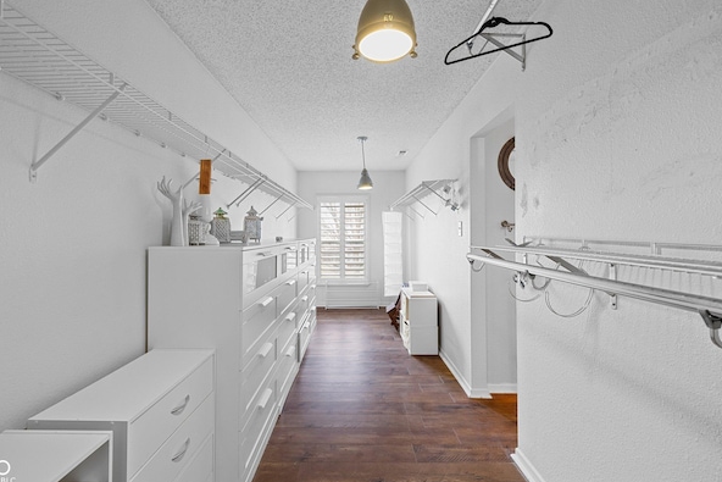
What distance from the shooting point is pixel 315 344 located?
14.8 feet

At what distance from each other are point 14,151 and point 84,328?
0.73m

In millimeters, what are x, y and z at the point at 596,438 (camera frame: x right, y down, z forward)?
(964, 807, 1461)

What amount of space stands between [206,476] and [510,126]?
333 cm

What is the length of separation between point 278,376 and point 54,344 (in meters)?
1.70

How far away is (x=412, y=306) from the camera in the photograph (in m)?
4.16

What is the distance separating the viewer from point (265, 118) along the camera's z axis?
3579mm

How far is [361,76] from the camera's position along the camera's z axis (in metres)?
2.66

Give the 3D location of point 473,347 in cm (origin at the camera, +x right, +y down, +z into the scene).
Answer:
(99, 93, 309)

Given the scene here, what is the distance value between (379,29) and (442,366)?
356 cm

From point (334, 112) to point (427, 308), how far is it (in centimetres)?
247

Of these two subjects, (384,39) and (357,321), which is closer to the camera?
(384,39)

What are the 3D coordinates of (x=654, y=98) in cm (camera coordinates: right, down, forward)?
(97, -47, 116)

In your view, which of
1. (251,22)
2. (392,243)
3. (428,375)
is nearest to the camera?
(251,22)

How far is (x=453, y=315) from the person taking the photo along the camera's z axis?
367cm

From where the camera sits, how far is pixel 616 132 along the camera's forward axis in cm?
133

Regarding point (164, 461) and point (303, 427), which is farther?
point (303, 427)

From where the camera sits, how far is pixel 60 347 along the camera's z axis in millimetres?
1285

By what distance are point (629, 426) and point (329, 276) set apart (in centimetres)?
559

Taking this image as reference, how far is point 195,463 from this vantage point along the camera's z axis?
5.18 feet

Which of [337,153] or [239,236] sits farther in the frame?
[337,153]

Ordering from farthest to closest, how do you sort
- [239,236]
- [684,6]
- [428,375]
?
[428,375] → [239,236] → [684,6]

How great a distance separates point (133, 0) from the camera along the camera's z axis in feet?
5.31
